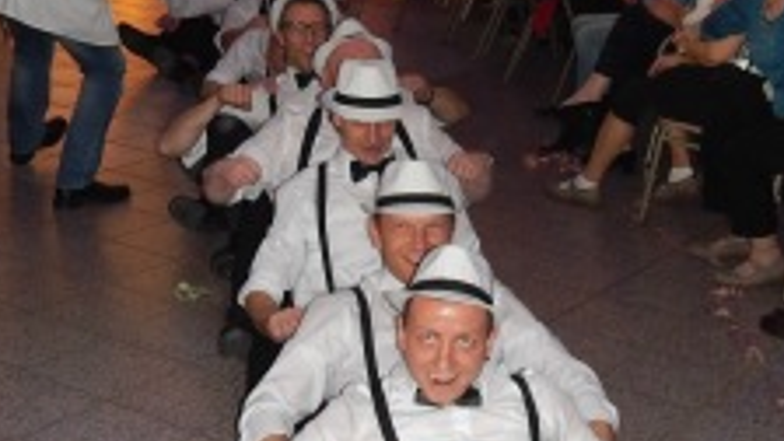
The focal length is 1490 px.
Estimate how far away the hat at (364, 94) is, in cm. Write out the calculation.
Edges: (325, 98), (404, 97)
True size across the line of sight: about 20.7 cm
Size in the image = sqrt((404 - 325)^2 + (98 - 97)^2) = 79 px
Distance from the camera = focal length * true size / size in the image = 1490 * 20.7 / 79 = 390.4 cm
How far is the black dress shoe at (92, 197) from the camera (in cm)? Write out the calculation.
Edges: (53, 197), (131, 192)
True size across the line of sight: about 27.9 cm
Size in the image = sqrt((131 - 53)^2 + (197 - 192)^2) = 78 px
Distance from the camera = focal length * true size / size in the image = 1490 * 27.9 / 78 = 533.0 cm
